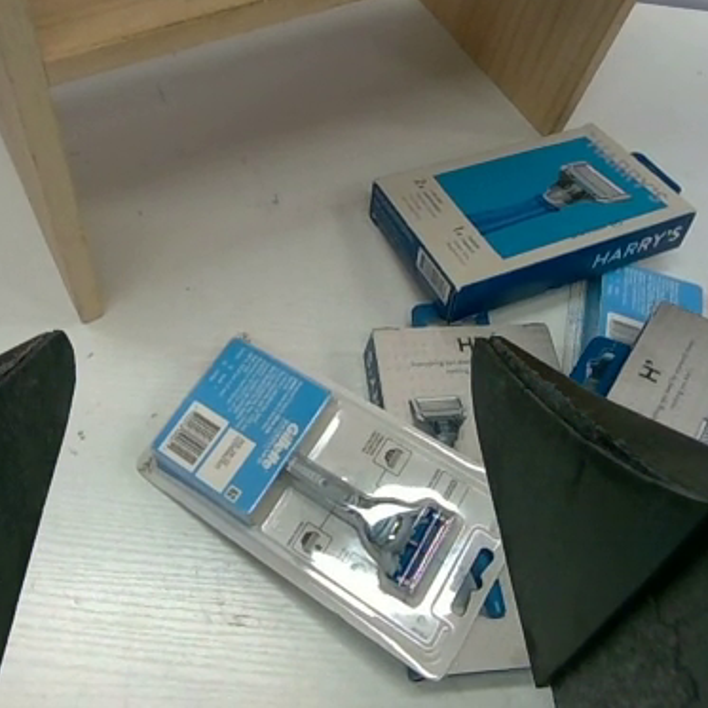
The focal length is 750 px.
What would you say the width of the Gillette blister pack at x=344, y=498 is? Roughly is fine. Write numbers in words. Answer: ten centimetres
Please tell me the depth of the Gillette blister pack at x=344, y=498 as seen from the camera. Roughly is fine. Write numbers in words. Answer: thirty-nine centimetres
How long is the Gillette blister pack at x=344, y=498 please? Roughly is fine. Write numbers in words. Answer: nineteen centimetres
